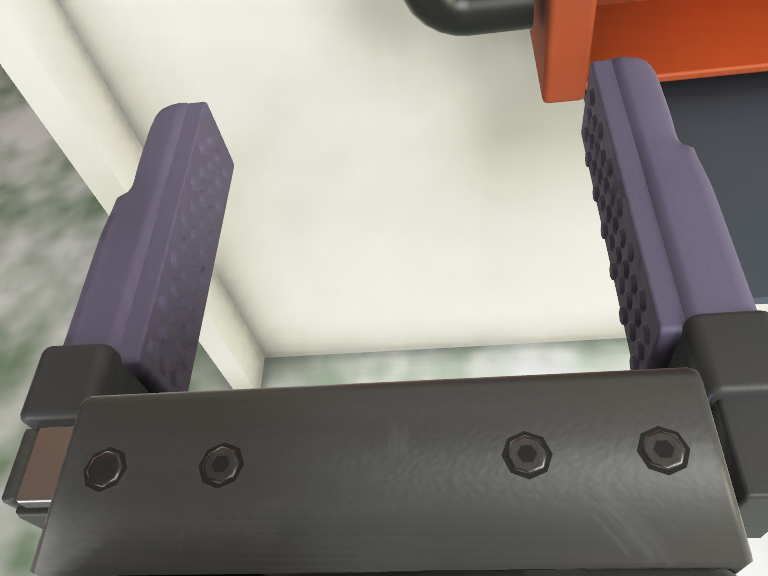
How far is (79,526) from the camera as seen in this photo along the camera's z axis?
6.8cm

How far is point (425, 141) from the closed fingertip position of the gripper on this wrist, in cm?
18.8

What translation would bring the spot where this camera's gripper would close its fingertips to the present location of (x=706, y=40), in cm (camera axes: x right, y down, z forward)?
(9.7, -4.4, 8.1)

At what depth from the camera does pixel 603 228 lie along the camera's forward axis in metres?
0.11

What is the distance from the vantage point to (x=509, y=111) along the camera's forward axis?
295mm

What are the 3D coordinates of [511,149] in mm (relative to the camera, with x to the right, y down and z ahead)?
(60, -65, 313)

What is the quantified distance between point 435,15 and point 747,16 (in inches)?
4.03

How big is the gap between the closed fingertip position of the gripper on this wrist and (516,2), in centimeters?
8.6

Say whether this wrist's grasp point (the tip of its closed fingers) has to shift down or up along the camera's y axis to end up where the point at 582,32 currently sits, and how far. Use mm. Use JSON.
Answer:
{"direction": "up", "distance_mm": 39}

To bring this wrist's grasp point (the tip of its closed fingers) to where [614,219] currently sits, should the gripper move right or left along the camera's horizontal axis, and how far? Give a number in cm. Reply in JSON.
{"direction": "right", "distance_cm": 3.3}

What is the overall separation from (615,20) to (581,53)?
0.04 m

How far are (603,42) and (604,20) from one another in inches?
0.46

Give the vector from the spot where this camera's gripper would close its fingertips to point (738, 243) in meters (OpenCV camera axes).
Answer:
(0.090, 0.021, 0.048)

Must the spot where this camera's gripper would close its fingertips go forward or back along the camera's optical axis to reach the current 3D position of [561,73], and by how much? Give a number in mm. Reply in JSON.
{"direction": "forward", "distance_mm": 71}

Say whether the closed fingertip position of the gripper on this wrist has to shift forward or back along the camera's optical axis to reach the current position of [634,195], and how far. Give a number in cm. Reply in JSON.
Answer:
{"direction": "back", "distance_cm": 3.0}

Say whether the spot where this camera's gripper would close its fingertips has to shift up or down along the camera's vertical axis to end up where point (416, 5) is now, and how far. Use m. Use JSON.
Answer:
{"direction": "up", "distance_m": 0.048}

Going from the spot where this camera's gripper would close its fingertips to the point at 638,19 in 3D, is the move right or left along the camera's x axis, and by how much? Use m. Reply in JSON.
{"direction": "right", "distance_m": 0.080}

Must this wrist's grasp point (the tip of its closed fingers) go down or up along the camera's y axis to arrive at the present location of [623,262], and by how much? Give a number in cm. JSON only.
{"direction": "down", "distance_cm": 2.9}

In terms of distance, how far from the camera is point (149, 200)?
4.29 inches

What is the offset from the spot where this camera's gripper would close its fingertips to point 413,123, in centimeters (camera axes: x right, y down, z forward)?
(1.1, -4.2, 17.5)
